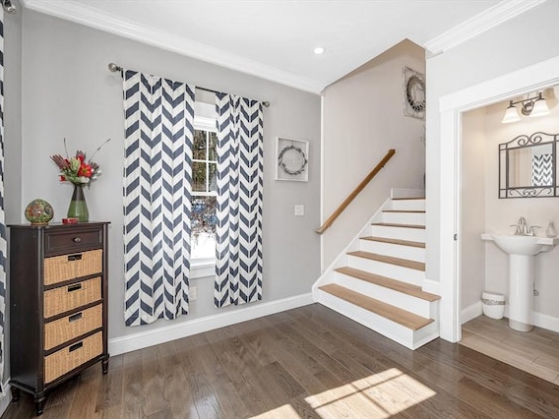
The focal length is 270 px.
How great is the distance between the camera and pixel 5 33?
69.7 inches

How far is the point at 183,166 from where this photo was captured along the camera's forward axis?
2.42 m

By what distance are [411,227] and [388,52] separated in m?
2.55

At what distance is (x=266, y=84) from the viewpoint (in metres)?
2.93

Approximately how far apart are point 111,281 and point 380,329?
2323 mm

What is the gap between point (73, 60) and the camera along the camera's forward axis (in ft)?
6.88

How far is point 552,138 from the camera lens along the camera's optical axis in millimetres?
2368

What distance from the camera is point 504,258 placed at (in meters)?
2.76

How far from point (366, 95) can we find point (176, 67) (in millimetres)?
2411

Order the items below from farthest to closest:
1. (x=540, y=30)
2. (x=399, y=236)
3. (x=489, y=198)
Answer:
(x=399, y=236)
(x=489, y=198)
(x=540, y=30)

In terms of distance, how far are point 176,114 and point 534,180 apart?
336 cm

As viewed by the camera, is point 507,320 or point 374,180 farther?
point 374,180

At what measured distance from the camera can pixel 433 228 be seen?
7.98 feet

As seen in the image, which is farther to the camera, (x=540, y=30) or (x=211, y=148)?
(x=211, y=148)

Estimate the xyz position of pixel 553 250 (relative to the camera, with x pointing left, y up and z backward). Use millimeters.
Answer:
(-2528, -376, -2399)

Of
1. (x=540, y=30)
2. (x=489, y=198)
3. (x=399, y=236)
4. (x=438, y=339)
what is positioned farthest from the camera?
(x=399, y=236)

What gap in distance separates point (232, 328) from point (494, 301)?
266cm

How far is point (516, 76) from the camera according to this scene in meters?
1.86

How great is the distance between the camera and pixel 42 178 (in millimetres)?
1994

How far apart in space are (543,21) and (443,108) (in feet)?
2.50

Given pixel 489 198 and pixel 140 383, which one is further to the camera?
pixel 489 198

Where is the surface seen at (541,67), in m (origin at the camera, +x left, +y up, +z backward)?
(-1.74, 0.94, -1.73)

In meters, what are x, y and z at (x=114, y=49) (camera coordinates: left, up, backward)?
(1.30, 1.26, -2.24)
